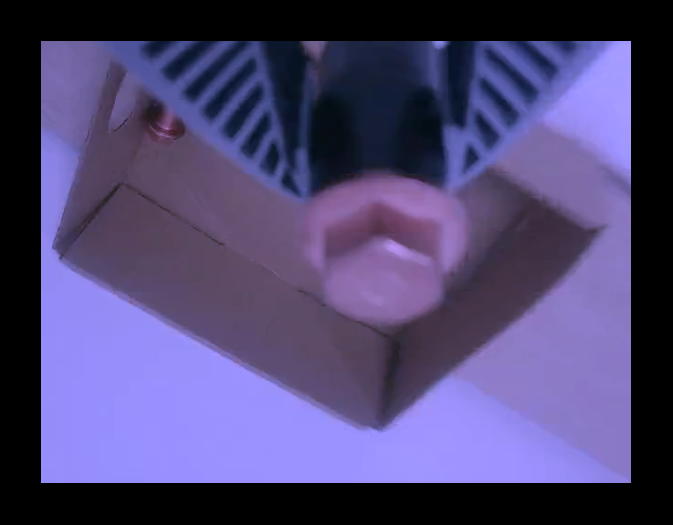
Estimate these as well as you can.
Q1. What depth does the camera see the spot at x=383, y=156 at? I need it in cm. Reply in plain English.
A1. The spot at x=383, y=156 appears at a camera distance of 9.5 cm.

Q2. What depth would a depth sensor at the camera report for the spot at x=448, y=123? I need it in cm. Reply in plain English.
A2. The spot at x=448, y=123 is at a depth of 10.6 cm.

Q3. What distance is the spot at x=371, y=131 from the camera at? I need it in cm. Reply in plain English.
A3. The scene depth at the spot at x=371, y=131 is 9.8 cm.

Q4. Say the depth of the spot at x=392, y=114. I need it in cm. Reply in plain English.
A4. The distance between the camera and the spot at x=392, y=114 comes out to 10.1 cm.

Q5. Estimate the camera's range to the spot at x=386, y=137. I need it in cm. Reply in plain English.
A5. Along the camera's viewing axis, the spot at x=386, y=137 is 9.7 cm out.

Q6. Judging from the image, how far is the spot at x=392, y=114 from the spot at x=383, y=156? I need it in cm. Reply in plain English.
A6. distance from the spot at x=392, y=114 to the spot at x=383, y=156 is roughly 1.3 cm

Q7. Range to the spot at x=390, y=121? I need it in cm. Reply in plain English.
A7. From the lens, the spot at x=390, y=121 is about 10.0 cm away.

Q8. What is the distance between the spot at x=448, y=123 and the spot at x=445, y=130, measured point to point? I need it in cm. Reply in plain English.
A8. From the spot at x=448, y=123 to the spot at x=445, y=130 it is 0.2 cm.

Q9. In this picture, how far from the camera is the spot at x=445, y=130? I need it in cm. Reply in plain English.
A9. The camera is separated from the spot at x=445, y=130 by 10.6 cm.

